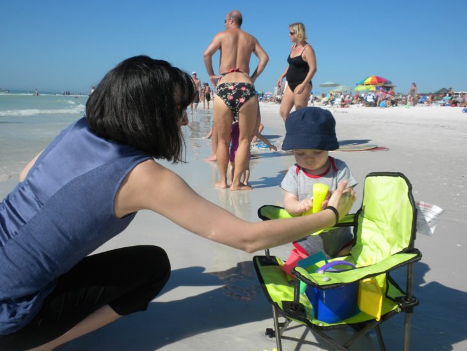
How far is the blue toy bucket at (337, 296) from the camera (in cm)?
161.0
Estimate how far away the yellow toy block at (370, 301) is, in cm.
162.4
